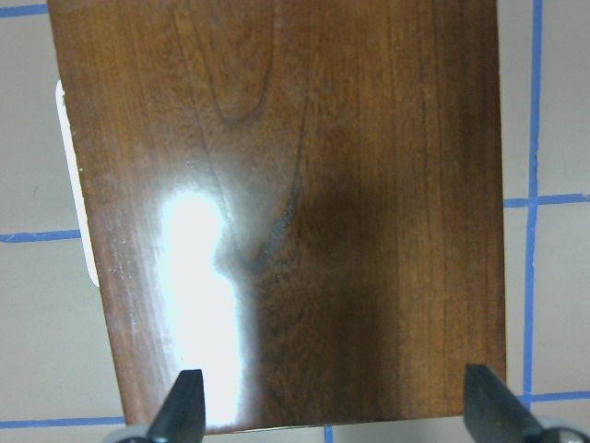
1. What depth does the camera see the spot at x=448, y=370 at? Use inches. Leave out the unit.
10.7
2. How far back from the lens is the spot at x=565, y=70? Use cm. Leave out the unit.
44.6
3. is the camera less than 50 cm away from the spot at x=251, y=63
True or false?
true
